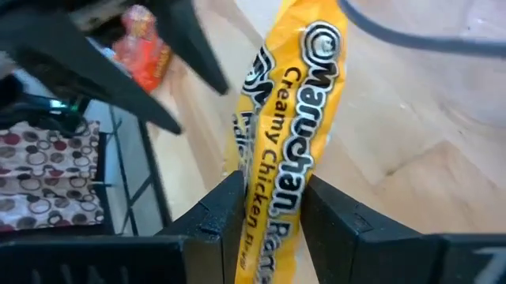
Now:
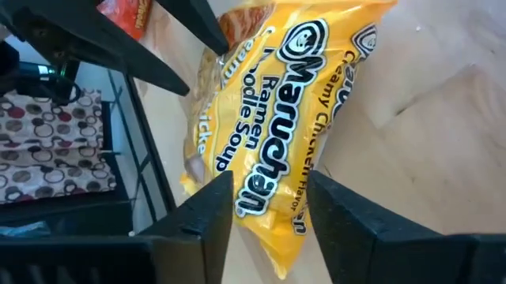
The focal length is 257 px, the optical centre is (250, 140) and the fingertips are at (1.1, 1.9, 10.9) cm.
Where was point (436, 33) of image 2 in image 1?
[416, 111]
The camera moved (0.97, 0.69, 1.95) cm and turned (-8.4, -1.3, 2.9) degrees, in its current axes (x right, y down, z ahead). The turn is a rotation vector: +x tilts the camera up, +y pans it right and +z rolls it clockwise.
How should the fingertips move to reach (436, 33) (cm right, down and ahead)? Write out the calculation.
Same point in image 1: (416, 111)
Lens distortion: small
With the camera's turn undone = (416, 111) rotated by (8.4, 1.3, -2.9) degrees = (427, 62)
Parallax in y = 62 − 33 = 29 px
Pixels from centre = 62 − 140 = -78 px
Depth = (focal length × move down − pixels from centre × move ahead) ÷ parallax = (257 × 0.69 − (-78) × 1.95) ÷ 29 = (177.33 − (-152.1)) ÷ 29 = 329.43 ÷ 29 = 11.4 cm
Right of the camera ≈ 8.4 cm
Down from the camera ≈ -4.8 cm
From the fingertips = (right, down, depth) − fingertips = (8.4, -4.8, 11.4) − (1.1, 1.9, 10.9) = (7.3, -6.7, 0.5) cm
If I closed now, would that point be between the fingertips? no
